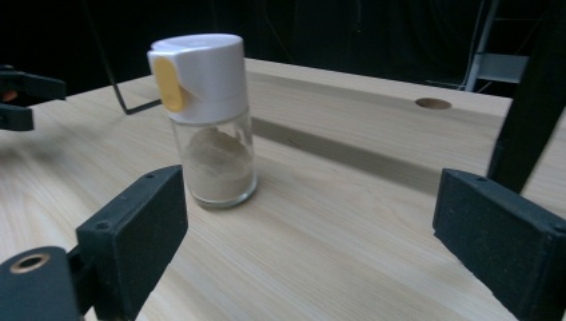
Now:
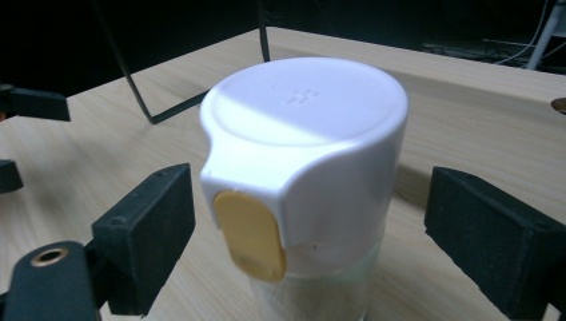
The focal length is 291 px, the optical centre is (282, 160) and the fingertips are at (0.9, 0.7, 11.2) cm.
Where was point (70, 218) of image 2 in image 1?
[61, 165]
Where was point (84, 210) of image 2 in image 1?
[73, 161]
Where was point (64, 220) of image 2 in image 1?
[57, 166]
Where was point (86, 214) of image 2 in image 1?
[74, 163]
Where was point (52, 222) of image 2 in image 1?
[47, 167]
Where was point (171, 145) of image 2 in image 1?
[141, 125]
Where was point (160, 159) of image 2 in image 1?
[132, 133]
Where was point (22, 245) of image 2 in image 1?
[26, 181]
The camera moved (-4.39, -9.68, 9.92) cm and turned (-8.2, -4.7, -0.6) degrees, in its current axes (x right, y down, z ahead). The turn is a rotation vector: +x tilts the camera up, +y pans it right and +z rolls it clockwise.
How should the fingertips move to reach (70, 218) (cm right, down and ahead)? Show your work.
Same point in image 1: (61, 165)
Lens distortion: small
Corrected for the turn = (61, 165) rotated by (8.2, 4.7, 0.6) degrees = (95, 122)
Shift in y = 122 - 218 = -96 px
Pixels from centre = 122 - 160 = -38 px
Depth = (focal length * move down - pixels from centre * move ahead) / shift = (291 * (-9.68) - (-38) * 9.92) / (-96) = (-2816.88 - (-376.96)) / (-96) = -2439.92 / (-96) = 25.4 cm
Right of the camera: about -18.7 cm
Down from the camera: about 5.1 cm
Offset = (right, down, depth) - fingertips = (-18.7, 5.1, 25.4) - (0.9, 0.7, 11.2) = (-19.6, 4.4, 14.2) cm
Would the fingertips close on that exact spot? no
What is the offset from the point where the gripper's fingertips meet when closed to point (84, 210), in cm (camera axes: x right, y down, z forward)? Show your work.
Same point in image 1: (73, 161)
Lens distortion: small
Corrected for the turn = (73, 161) rotated by (8.2, 4.7, 0.6) degrees = (106, 118)
Shift in y = 118 - 210 = -92 px
Pixels from centre = 118 - 160 = -42 px
Depth = (focal length * move down - pixels from centre * move ahead) / shift = (291 * (-9.68) - (-42) * 9.92) / (-92) = (-2816.88 - (-416.64)) / (-92) = -2400.24 / (-92) = 26.1 cm
Right of the camera: about -17.9 cm
Down from the camera: about 4.6 cm
Offset = (right, down, depth) - fingertips = (-17.9, 4.6, 26.1) - (0.9, 0.7, 11.2) = (-18.8, 3.9, 14.9) cm
Would the fingertips close on that exact spot? no
